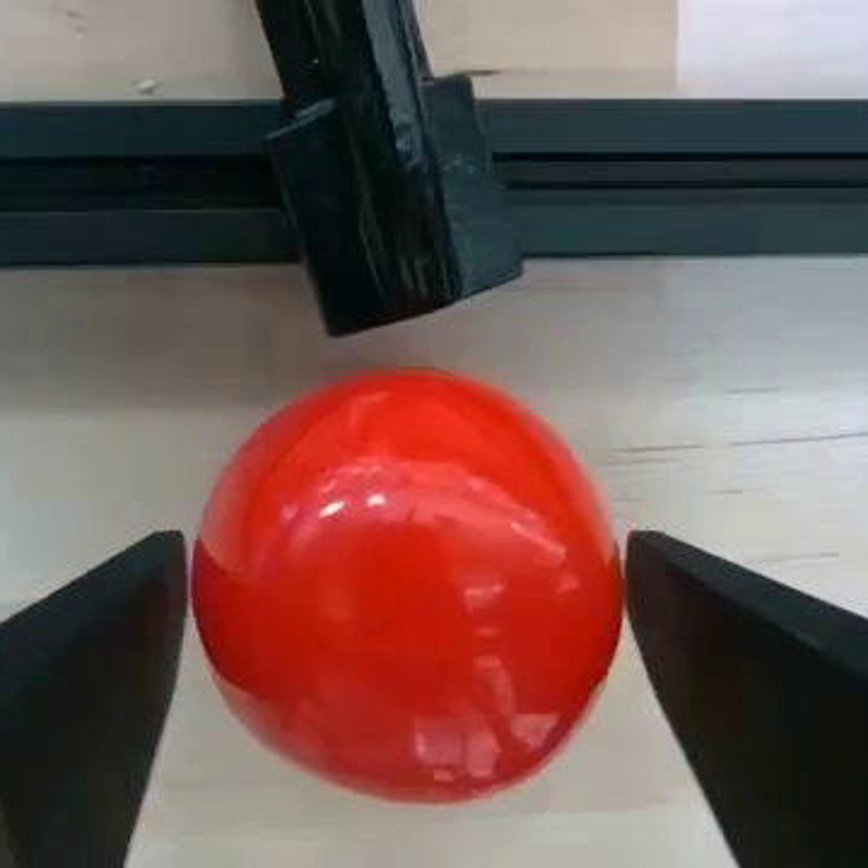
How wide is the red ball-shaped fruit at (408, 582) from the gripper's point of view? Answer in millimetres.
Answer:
approx. 52 mm
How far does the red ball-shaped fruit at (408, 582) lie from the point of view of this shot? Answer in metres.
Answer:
approx. 0.087 m
